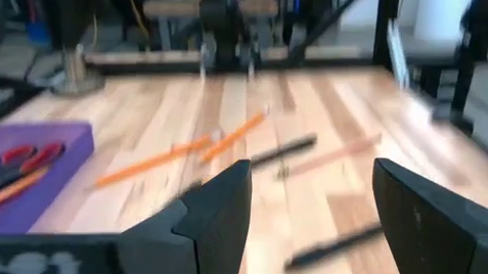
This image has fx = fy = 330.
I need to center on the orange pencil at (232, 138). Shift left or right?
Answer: Left.
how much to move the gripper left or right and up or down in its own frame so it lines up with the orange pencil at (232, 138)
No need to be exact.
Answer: Go 9 cm left and 14 cm down.
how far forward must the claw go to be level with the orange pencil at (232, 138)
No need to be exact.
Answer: About 35 cm, forward only.
